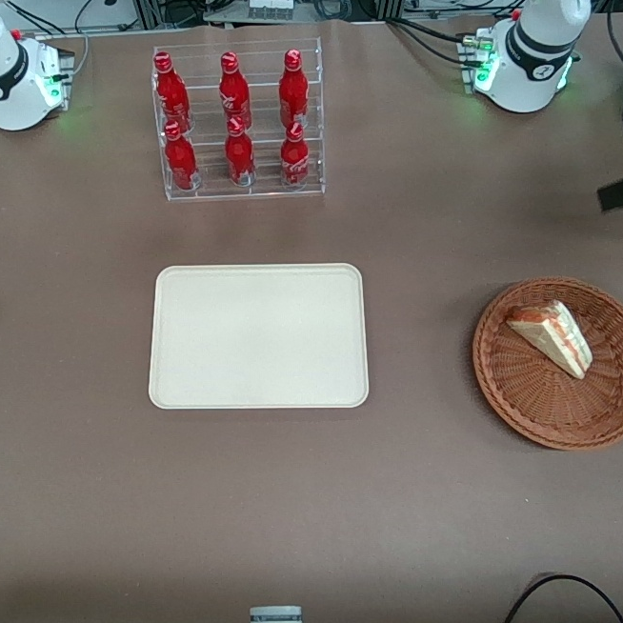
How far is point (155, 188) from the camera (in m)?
1.246
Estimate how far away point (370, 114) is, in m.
1.282
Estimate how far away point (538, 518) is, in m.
0.980
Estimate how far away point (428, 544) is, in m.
0.971
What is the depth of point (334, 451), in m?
1.033
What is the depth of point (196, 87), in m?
1.314
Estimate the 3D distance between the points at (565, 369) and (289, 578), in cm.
56.0
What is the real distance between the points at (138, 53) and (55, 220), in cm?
42.6
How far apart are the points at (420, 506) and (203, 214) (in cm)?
64.6
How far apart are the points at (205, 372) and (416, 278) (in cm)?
41.7
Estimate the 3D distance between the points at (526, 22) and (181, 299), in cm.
79.0
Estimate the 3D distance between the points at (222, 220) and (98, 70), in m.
0.469
